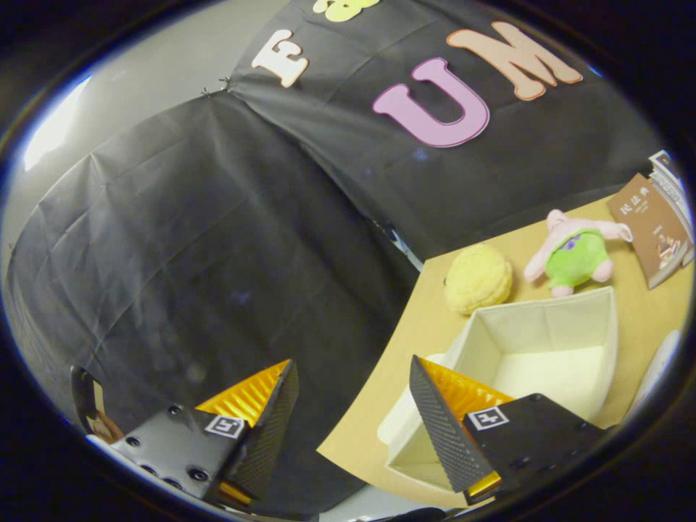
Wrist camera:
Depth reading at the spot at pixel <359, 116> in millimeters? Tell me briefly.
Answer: Estimated at 693 millimetres.
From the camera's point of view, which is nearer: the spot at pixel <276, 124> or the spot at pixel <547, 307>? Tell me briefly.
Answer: The closer one is the spot at pixel <547, 307>.
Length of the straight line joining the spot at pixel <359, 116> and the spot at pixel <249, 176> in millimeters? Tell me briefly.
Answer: Just about 451 millimetres.
